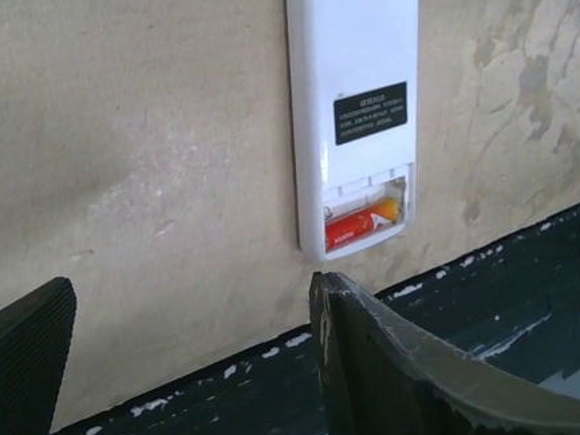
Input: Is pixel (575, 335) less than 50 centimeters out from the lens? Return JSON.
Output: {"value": true}
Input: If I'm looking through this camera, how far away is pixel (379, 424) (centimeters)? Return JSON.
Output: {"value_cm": 10.1}
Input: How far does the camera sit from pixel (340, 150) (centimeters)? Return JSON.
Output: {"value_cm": 21.6}
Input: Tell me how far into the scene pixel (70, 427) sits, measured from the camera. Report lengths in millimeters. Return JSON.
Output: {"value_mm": 201}
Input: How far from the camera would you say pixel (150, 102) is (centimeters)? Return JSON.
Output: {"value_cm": 18.3}
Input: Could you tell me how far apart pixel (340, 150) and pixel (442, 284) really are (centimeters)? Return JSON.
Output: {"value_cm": 12.4}
